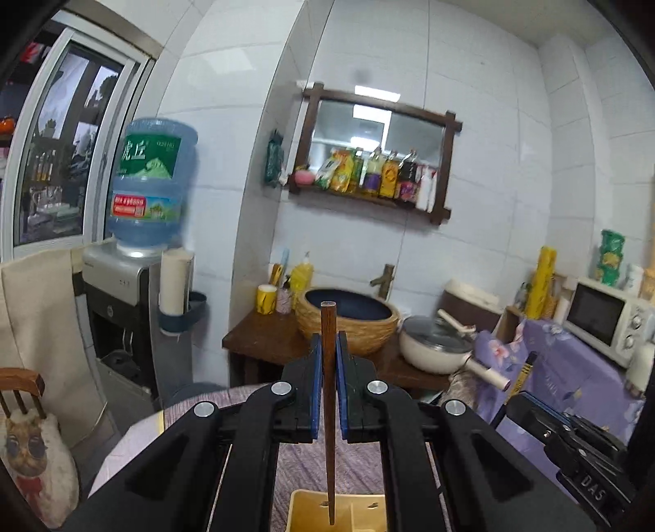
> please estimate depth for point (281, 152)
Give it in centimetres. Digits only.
82.8
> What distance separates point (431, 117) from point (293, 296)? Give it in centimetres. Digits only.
104.2
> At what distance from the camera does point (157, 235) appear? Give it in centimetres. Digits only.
61.5
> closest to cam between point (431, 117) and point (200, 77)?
point (200, 77)
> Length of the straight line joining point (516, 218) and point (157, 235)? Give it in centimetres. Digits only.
155.3
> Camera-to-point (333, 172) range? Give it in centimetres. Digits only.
98.5
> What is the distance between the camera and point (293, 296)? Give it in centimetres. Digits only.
104.1
